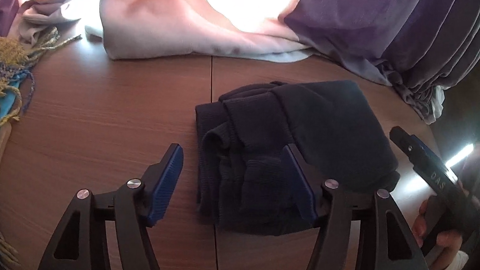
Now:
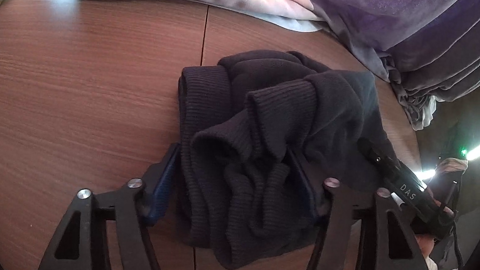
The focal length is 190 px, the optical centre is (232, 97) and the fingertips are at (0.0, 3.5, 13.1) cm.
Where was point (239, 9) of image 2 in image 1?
[236, 55]
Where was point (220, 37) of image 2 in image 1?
[224, 79]
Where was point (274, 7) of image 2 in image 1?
[263, 47]
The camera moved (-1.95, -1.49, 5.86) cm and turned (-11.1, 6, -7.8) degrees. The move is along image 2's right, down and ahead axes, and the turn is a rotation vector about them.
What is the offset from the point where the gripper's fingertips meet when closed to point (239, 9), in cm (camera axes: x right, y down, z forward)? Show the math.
Same point in image 1: (236, 55)
Lens distortion: too large to triangulate
Depth by eye ≈ 21.3 cm
Right of the camera ≈ 0.9 cm
Down from the camera ≈ -10.7 cm
Offset = (right, down, depth) - fingertips = (0.9, -10.7, 21.3) - (0.0, 3.5, 13.1) = (0.9, -14.2, 8.2) cm
If I closed now, would that point be between the fingertips? no
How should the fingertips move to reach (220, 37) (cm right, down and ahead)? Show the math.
Same point in image 1: (224, 79)
Lens distortion: too large to triangulate
Depth by eye ≈ 19.0 cm
Right of the camera ≈ -1.3 cm
Down from the camera ≈ -6.3 cm
Offset = (right, down, depth) - fingertips = (-1.3, -6.3, 19.0) - (0.0, 3.5, 13.1) = (-1.3, -9.8, 5.9) cm
If I closed now, would that point be between the fingertips? no
